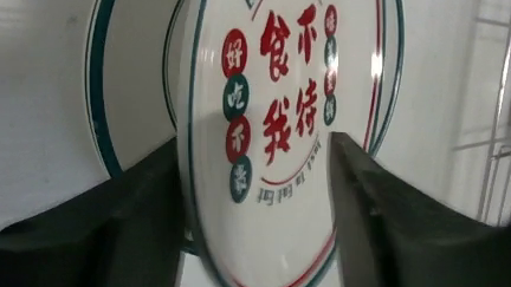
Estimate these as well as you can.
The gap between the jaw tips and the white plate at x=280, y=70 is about 2.5 centimetres.
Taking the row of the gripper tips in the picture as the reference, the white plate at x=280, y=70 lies above it.
